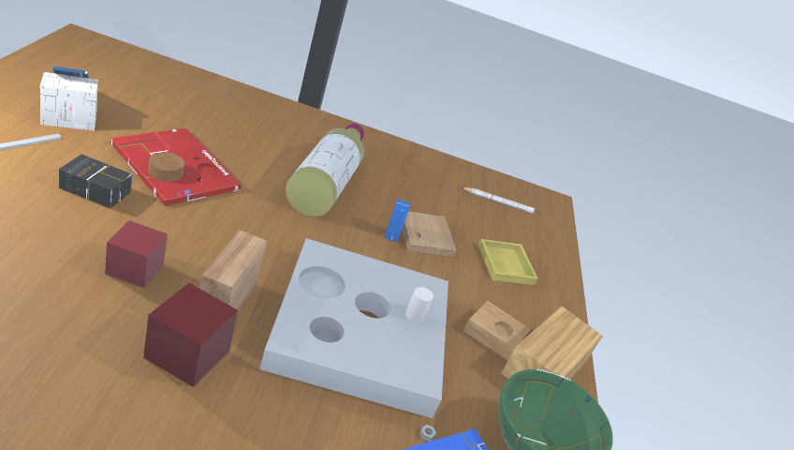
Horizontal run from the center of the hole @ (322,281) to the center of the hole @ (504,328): 219mm
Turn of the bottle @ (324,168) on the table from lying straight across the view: 76°
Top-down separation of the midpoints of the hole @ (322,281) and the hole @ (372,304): 61mm
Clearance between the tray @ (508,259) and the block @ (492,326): 73mm
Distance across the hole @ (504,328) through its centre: 24mm
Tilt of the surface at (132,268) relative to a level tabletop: 90°
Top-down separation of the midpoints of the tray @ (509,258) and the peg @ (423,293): 229mm
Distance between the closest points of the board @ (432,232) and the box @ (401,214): 6mm
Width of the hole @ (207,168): 27mm
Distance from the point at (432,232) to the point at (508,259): 115mm
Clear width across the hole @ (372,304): 41mm
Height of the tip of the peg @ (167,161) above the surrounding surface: 16mm
